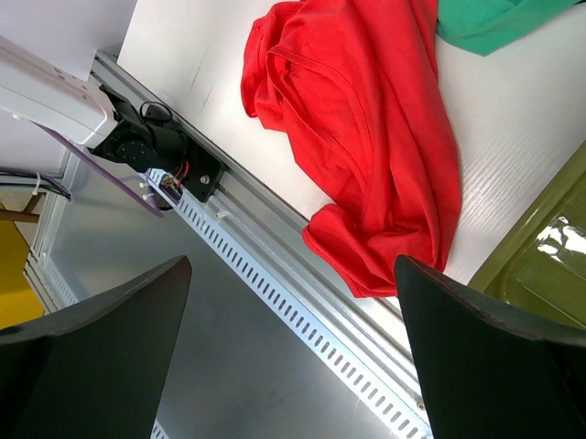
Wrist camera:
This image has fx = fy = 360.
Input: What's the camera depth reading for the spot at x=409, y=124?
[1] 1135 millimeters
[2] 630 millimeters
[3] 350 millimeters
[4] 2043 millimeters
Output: 3
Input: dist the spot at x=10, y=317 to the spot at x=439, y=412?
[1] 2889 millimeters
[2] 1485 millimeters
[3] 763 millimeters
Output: 1
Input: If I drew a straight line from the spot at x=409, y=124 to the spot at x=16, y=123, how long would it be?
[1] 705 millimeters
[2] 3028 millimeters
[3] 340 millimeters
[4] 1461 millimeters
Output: 1
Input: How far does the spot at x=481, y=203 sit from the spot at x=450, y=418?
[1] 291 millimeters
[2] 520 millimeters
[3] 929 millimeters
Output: 1
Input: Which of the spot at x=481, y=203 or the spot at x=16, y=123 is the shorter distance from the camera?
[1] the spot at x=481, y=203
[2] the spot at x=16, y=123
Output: 1
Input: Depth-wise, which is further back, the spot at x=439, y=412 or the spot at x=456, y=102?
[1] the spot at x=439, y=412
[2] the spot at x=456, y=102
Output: 2
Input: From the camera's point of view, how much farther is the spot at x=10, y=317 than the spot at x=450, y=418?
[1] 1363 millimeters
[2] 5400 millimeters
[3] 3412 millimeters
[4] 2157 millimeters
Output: 4
